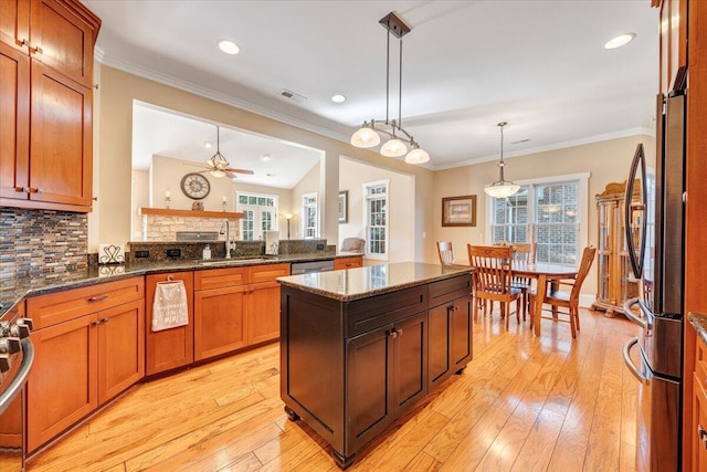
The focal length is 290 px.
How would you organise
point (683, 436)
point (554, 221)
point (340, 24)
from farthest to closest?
point (554, 221), point (340, 24), point (683, 436)

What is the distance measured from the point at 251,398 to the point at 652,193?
2.60 meters

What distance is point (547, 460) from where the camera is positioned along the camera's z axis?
1.52m

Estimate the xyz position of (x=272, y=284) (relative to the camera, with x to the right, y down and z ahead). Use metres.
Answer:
(-0.81, 0.48, 2.90)

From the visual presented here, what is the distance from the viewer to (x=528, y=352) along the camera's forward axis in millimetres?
2834

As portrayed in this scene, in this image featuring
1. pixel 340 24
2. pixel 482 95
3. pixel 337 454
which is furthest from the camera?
pixel 482 95

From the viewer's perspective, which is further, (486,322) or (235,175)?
(235,175)

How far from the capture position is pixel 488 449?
1.60 metres

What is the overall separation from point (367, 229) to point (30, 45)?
5892mm

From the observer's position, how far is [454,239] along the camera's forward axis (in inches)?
242

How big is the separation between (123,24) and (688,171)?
3.36 metres

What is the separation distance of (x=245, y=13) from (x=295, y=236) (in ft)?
25.5

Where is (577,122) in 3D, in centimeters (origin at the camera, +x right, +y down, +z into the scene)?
(305, -155, 398)

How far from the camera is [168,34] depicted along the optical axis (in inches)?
89.8

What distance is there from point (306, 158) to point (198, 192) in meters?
2.87

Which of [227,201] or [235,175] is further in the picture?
[227,201]

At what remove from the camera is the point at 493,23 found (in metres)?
2.14

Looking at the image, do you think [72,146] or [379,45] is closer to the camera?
[72,146]

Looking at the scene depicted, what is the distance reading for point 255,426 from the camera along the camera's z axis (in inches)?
70.5

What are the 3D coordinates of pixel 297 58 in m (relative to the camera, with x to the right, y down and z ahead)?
(-0.50, -1.59, 2.60)

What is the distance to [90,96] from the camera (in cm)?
204

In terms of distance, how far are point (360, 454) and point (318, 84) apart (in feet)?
10.4

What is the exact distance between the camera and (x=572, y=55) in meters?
2.51
